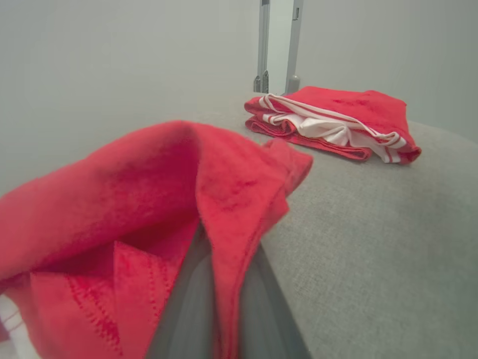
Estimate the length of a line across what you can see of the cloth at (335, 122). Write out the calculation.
Actual span ~ 17.5 cm
Edge pixels: (253, 115), (407, 129)
Span in the image = sqrt((407 - 253)**2 + (129 - 115)**2) = 155 px
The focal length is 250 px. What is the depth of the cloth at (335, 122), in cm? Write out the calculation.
Depth = focal length * actual span / span in the image = 250 * 17.5 / 155 = 28.2 cm
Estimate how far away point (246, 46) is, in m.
0.856
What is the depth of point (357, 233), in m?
0.192
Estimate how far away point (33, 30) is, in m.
0.408
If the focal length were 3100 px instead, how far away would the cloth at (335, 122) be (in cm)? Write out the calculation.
Depth = focal length * actual span / span in the image = 3100 * 17.5 / 155 = 350.0 cm
